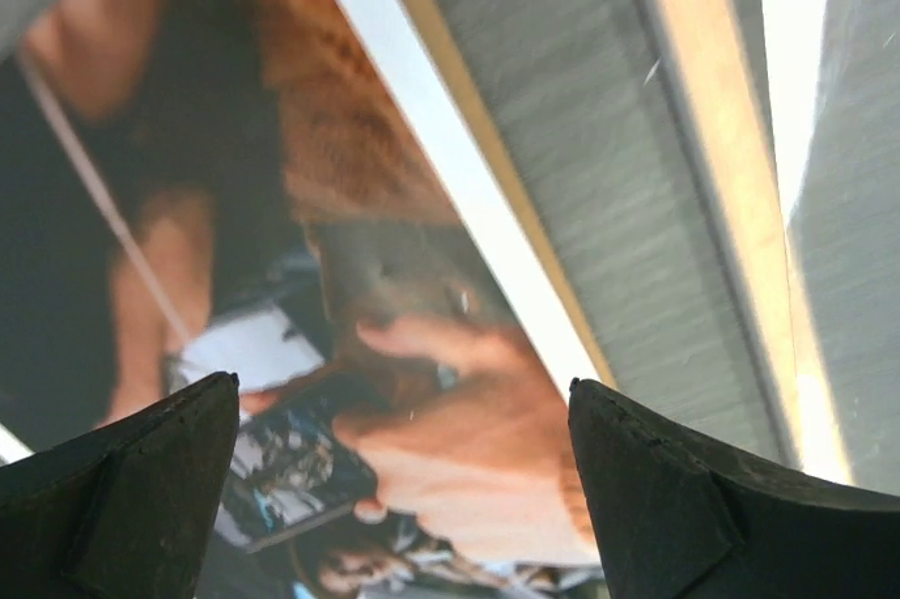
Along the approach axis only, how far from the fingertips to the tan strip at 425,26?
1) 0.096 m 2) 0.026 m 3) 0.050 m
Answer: 1
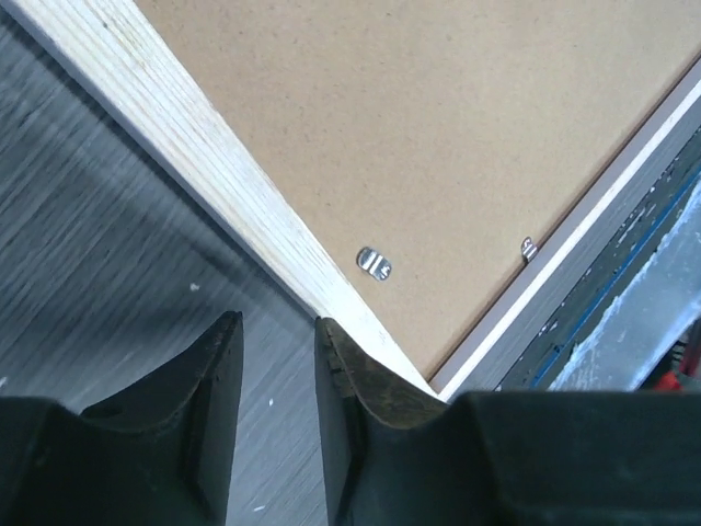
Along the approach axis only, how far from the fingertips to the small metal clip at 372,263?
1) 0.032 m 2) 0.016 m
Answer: 1
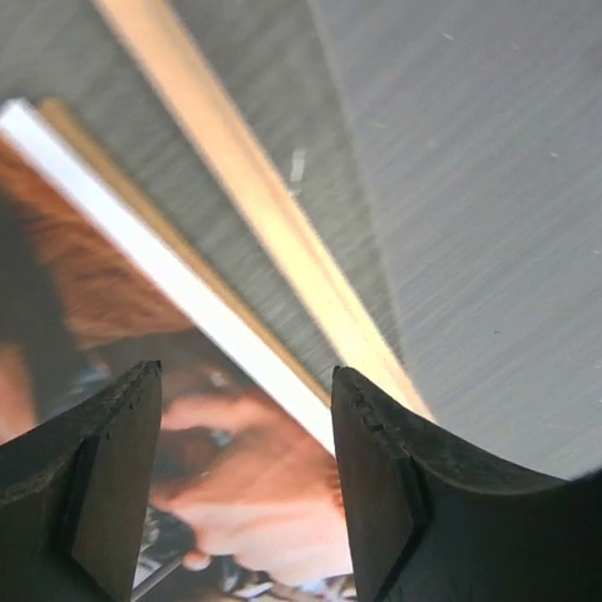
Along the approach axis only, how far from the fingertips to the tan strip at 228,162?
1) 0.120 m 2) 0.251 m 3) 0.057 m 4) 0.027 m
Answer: 1
